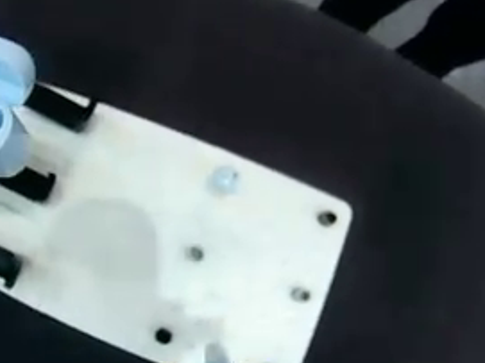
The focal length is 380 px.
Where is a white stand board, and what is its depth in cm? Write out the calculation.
Location: (160, 233)
Edge pixels: (103, 338), (181, 134)
Span in pixels = √((181 - 103)² + (338 - 134)²) = 218 px
Actual span ≈ 15.6 cm
Depth = focal length × actual span / span in pixels = 380 × 15.6 / 218 = 27.2 cm
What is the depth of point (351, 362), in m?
0.267
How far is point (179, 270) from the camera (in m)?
0.257
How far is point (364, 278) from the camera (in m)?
0.277
